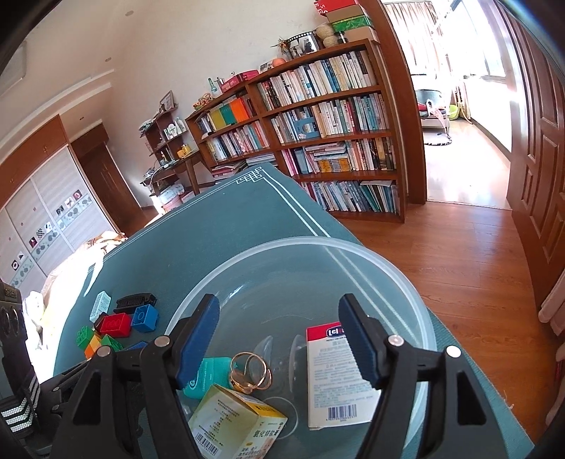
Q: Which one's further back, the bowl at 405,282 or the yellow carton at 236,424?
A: The bowl.
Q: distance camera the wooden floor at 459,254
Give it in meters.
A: 0.856 meters.
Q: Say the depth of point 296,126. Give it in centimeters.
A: 123.1 centimeters.
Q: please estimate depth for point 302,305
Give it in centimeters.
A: 19.0 centimeters.
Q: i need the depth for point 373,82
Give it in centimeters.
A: 79.7 centimeters.
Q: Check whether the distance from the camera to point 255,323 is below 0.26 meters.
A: Yes.
